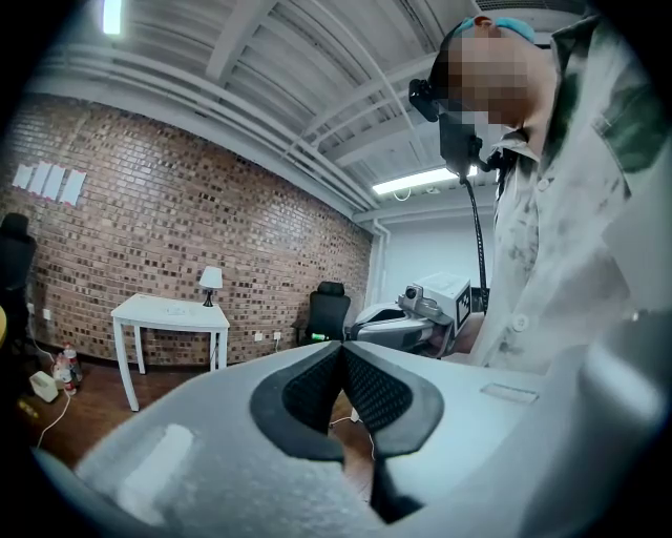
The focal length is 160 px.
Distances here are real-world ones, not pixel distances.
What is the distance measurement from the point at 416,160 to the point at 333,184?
121.3cm

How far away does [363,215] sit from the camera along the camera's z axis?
273.0cm

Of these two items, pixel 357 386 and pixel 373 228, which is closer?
pixel 357 386

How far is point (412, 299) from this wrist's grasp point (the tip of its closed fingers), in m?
0.151

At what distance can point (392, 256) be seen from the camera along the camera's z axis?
2795 millimetres

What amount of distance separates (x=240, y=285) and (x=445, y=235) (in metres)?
2.965

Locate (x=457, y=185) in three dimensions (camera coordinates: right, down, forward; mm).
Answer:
(1845, -1258, 1959)

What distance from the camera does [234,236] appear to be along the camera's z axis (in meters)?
1.416

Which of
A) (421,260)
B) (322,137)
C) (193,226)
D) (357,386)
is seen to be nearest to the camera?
(357,386)

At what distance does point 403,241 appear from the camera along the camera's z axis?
2.718 metres

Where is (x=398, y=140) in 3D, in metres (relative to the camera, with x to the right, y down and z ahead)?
(0.611, -1.279, 1.298)

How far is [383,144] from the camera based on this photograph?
1392mm

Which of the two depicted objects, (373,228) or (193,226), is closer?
(193,226)

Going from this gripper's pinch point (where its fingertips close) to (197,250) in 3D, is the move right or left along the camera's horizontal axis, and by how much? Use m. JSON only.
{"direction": "left", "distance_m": 1.278}

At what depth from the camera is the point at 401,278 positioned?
261.7 centimetres

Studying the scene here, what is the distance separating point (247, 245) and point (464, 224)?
10.137ft

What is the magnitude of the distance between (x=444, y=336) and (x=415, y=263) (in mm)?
2616

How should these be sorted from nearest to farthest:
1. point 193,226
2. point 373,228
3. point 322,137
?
point 193,226
point 322,137
point 373,228

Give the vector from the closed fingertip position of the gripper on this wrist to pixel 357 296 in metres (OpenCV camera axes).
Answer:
(0.370, 0.536, 2.920)

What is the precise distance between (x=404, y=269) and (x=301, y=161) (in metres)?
2.274

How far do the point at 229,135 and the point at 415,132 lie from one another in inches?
74.16

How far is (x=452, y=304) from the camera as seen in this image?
0.606 ft

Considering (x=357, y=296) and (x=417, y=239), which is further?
(x=357, y=296)

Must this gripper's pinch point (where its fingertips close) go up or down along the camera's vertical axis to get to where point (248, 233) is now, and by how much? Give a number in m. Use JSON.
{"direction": "up", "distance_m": 0.398}

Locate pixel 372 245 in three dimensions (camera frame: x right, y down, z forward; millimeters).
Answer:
(743, -462, 3386)

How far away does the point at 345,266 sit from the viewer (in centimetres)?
272.9

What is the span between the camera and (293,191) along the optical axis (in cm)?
189.6
